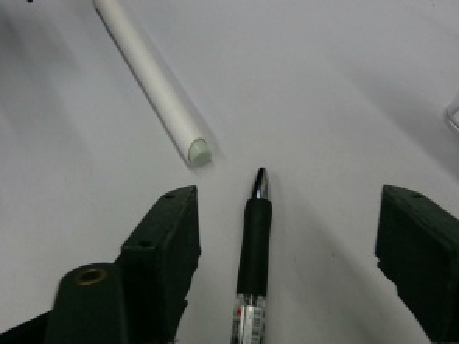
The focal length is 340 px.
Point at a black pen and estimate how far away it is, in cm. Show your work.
Pixel: (246, 340)
Edge pixels: (238, 269), (267, 272)
Apparent size = sqrt((267 - 238)**2 + (272 - 269)**2) = 29 px
True size ~ 1.1 cm
Distance from the camera = focal length * true size / apparent size = 340 * 1.1 / 29 = 12.9 cm
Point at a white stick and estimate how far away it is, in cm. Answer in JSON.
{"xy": [173, 106], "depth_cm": 16.2}
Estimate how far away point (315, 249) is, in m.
0.139
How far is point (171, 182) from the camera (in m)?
0.156
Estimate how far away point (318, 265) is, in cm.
13.7
